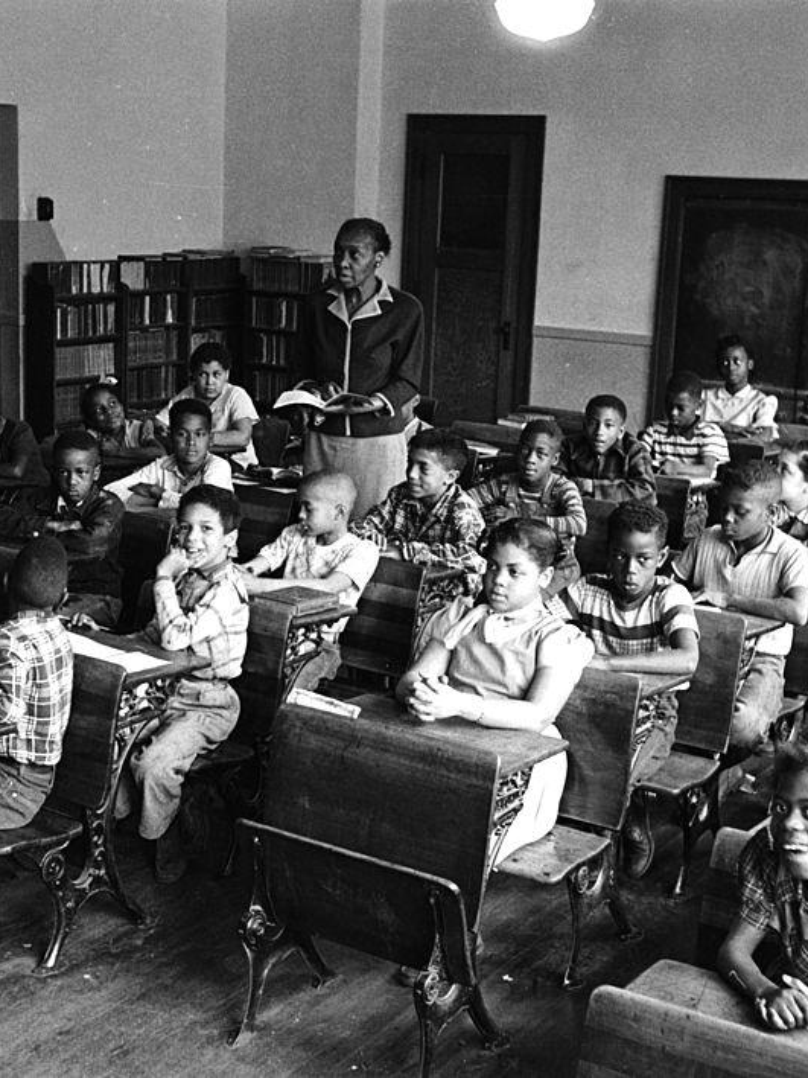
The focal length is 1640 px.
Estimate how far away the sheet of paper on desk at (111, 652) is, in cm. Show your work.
Endpoints: (67, 633), (168, 663)
Actual size ≈ 26.7 cm
Apparent size = √((168 − 67)² + (663 − 633)²) = 105 px
Depth = focal length × actual size ÷ apparent size = 1640 × 26.7 ÷ 105 = 417.0 cm
